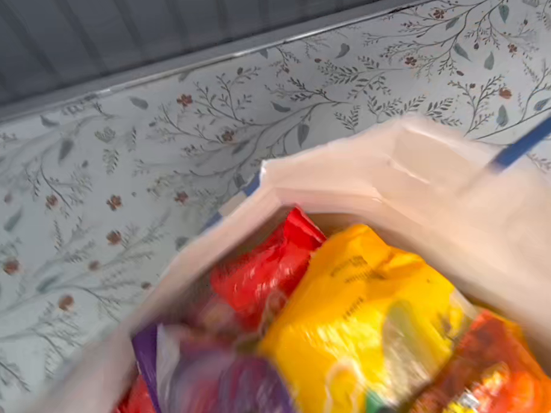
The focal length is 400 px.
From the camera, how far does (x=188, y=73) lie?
54.2 cm

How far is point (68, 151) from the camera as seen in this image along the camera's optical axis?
0.509 metres

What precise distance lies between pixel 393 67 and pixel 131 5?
0.332m

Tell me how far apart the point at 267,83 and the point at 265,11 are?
0.108 metres

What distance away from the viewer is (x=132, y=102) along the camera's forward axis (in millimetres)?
531

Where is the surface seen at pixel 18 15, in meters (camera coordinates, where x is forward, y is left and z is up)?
(0.474, 0.279, 0.197)

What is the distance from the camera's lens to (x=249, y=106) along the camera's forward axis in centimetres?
51.6

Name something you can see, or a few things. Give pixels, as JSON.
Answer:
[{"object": "yellow packet", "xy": [349, 316]}, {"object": "purple packet", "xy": [199, 390]}]

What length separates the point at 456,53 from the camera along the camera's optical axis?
20.65 inches

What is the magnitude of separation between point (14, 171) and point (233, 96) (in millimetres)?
268

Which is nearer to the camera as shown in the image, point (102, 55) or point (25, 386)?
point (25, 386)

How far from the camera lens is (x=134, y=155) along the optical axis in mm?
501

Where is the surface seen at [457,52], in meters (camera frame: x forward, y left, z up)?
(0.525, -0.249, 0.196)

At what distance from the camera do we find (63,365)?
0.418 metres

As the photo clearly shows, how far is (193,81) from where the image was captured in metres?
0.537

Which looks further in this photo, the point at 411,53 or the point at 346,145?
the point at 411,53

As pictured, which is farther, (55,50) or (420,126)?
(55,50)

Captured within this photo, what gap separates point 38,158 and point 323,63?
1.199 feet
